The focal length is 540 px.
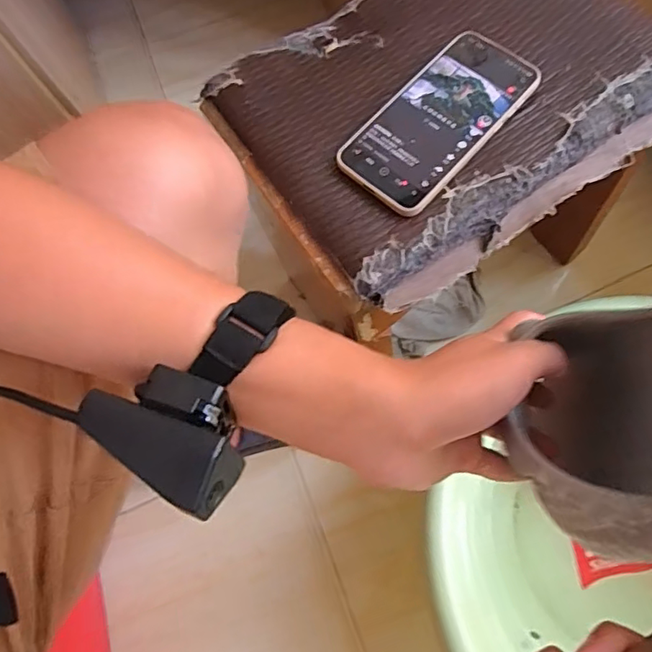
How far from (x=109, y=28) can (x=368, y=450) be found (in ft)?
3.812

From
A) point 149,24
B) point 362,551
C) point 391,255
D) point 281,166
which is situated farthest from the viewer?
point 149,24

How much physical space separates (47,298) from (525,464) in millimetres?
240

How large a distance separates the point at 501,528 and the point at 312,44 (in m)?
0.592

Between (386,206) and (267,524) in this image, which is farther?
(267,524)

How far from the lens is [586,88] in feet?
1.296

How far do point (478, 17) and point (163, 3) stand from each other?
991mm

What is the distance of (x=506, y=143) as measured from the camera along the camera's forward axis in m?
0.391

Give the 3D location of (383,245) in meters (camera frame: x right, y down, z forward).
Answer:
(0.042, -0.059, 0.381)

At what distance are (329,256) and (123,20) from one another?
39.08 inches

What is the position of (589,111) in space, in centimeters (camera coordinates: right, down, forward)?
(20.7, -16.8, 39.2)

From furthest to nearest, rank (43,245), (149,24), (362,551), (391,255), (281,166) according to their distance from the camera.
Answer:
(149,24), (362,551), (281,166), (391,255), (43,245)

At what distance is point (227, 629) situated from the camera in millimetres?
722

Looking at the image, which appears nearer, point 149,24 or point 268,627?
point 268,627

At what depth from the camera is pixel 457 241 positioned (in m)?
0.390

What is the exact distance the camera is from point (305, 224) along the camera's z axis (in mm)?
414

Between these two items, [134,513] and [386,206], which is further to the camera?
[134,513]

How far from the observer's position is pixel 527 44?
1.362 feet

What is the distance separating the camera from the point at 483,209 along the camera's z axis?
0.388m

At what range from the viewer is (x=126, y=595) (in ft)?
2.401

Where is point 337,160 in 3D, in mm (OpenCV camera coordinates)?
(10, -127, 403)

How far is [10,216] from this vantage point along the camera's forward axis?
0.257 meters

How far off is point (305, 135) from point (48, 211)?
0.722 ft
